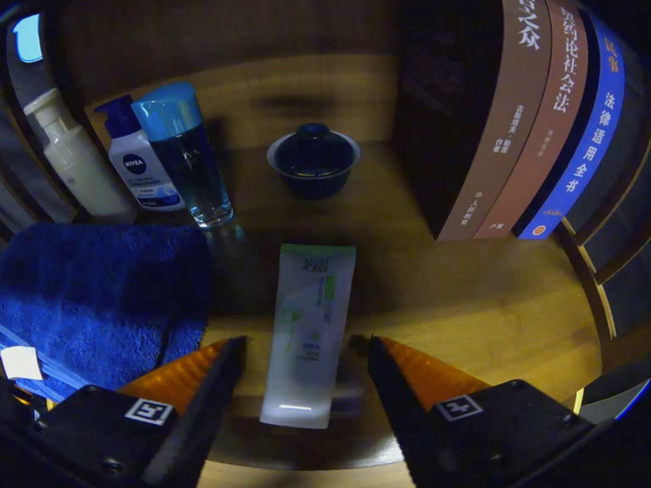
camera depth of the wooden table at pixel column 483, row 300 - 17.9 cm
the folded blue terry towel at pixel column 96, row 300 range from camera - 11.3 cm
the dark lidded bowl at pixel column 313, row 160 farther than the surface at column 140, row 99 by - 8.7 cm
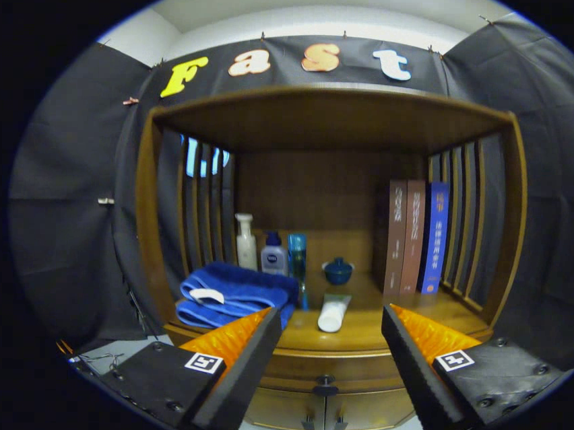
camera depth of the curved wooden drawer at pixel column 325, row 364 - 22.9 cm
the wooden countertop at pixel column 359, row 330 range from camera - 28.3 cm
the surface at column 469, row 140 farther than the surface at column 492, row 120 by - 11.3 cm
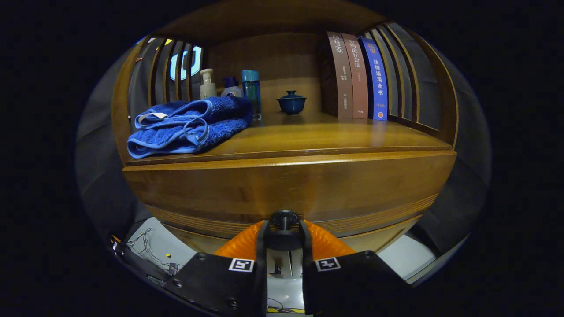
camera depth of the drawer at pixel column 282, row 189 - 11.8 cm
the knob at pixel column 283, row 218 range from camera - 12.9 cm
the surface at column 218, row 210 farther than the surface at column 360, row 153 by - 2.2 cm
